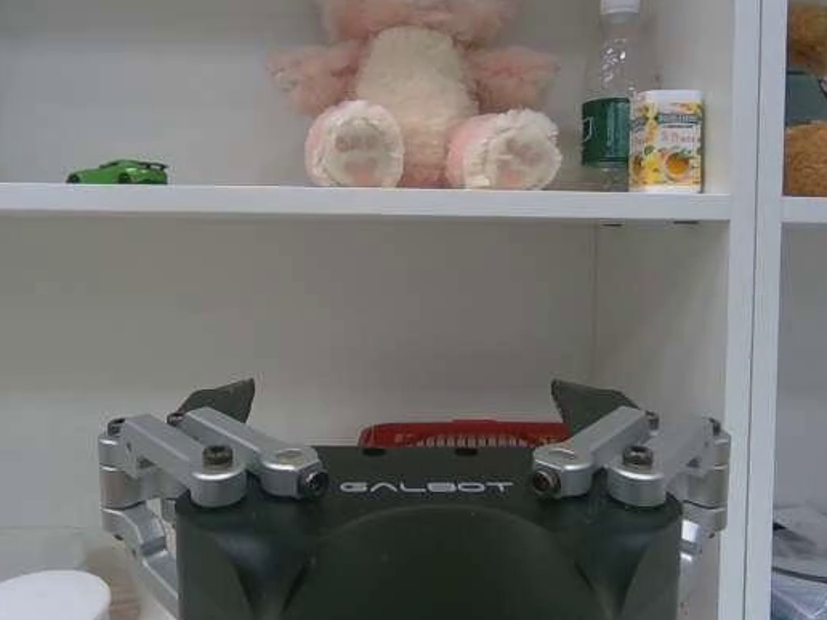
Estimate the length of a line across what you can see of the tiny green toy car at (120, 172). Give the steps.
True size: about 7.9 cm
Edges: (71, 172), (167, 172)
Size in the image = 167 - 71 = 96 px
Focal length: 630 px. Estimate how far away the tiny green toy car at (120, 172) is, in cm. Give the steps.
Distance = focal length * true size / size in the image = 630 * 7.9 / 96 = 51.8 cm
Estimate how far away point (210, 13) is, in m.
0.650
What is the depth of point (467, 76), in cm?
54.7
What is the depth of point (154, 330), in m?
0.656
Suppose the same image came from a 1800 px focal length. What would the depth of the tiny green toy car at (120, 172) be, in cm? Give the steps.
Distance = focal length * true size / size in the image = 1800 * 7.9 / 96 = 148.1 cm
